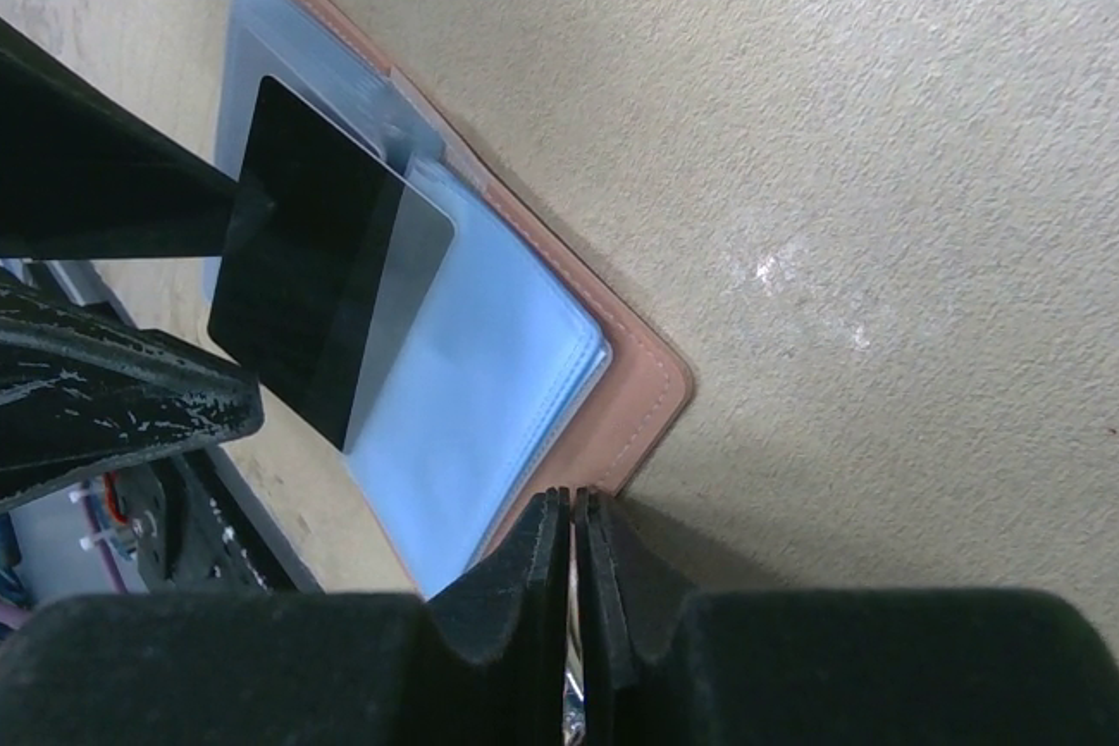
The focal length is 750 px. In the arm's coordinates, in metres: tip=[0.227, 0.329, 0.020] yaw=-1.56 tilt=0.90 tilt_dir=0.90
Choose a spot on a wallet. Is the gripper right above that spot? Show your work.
Wallet: pixel (637, 400)
Where the gripper would land: (611, 506)
Offset right in the picture ≈ 0.008 m
Offset up in the picture ≈ 0.026 m
Picture right, in the arm's axes = (cos(yaw), sin(yaw)) = (cos(-1.56), sin(-1.56)) = (0.011, -1.000)
Picture up, in the arm's axes = (-sin(yaw), cos(yaw)) = (1.000, 0.011)
Move = offset right × picture right + offset up × picture up = 0.008 × (0.011, -1.000) + 0.026 × (1.000, 0.011) = (0.026, -0.008) m
Target = tip + move = (0.227, 0.329) + (0.026, -0.008) = (0.253, 0.321) m
Length of the move = √(0.026² + (-0.008)²) = 0.027 m
Lined up (within 0.02 m)? 0.027 ≥ 0.02, so no
